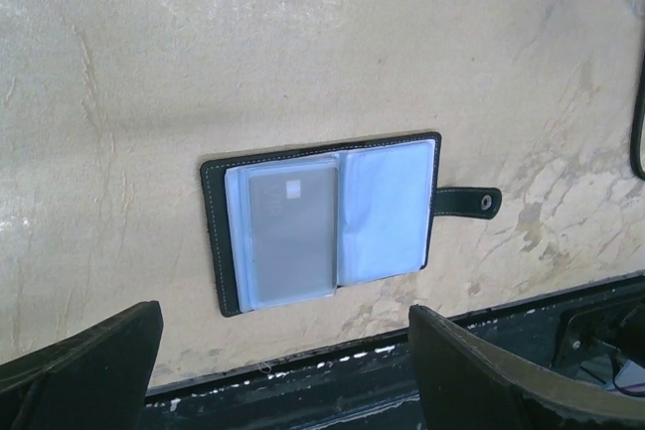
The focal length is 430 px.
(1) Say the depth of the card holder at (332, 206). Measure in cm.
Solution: 27.0 centimetres.
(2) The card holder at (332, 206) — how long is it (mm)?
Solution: 189 millimetres.
